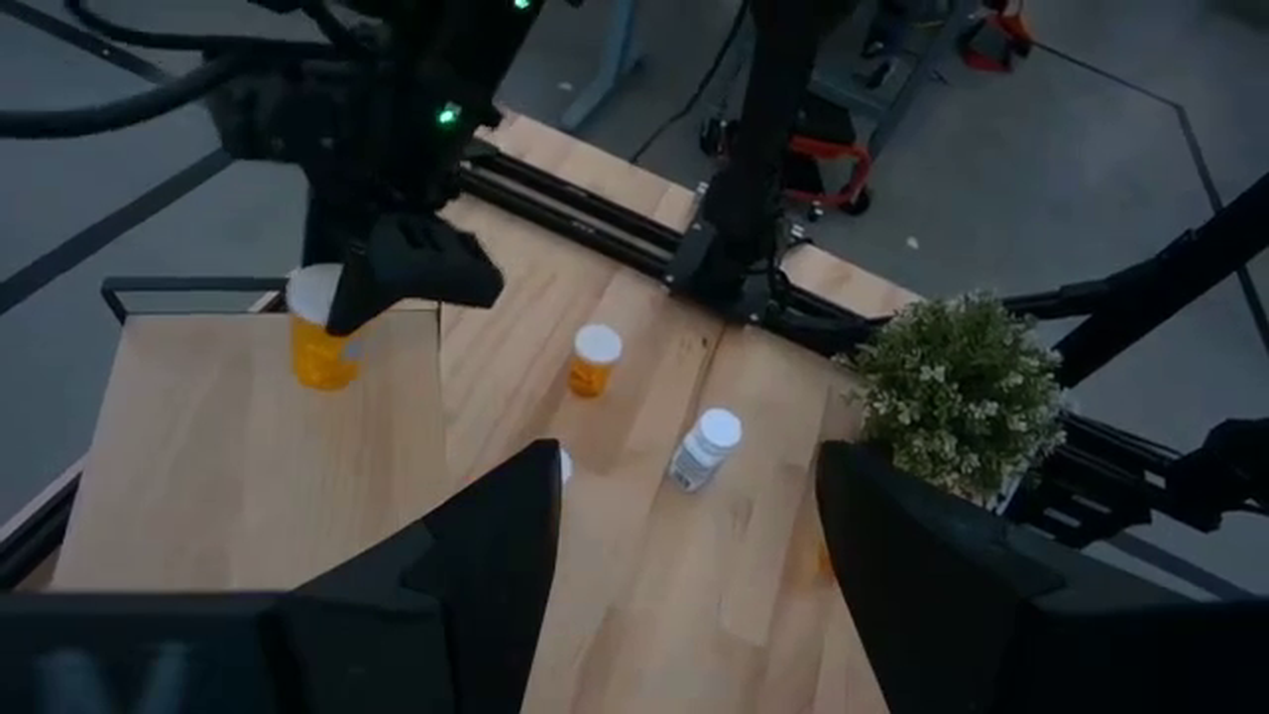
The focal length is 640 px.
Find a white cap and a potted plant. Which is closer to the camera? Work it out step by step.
White cap: at (314, 280), depth ≈ 35.2 cm
Potted plant: at (962, 395), depth ≈ 53.9 cm
Comparison: 35.2 < 53.9
Closer to the camera: white cap
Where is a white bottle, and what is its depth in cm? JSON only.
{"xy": [710, 439], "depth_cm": 55.3}
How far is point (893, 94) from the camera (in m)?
2.172
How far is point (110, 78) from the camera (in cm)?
192.6
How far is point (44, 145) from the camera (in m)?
1.718
